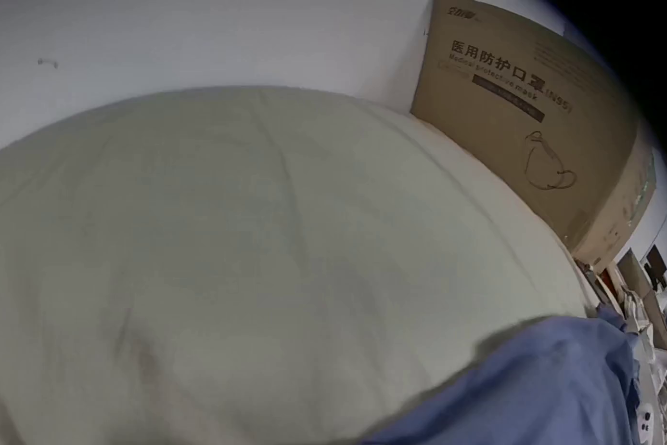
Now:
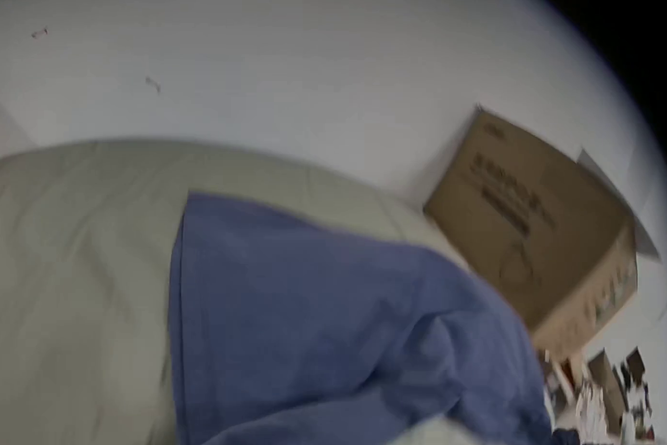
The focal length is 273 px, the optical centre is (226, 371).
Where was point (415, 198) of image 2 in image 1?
[397, 101]
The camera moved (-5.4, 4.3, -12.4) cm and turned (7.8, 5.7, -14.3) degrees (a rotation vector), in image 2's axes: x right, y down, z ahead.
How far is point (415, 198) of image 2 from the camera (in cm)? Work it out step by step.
In image 1: (397, 101)
Lens distortion: too large to triangulate
Depth by eye ≈ 67.3 cm
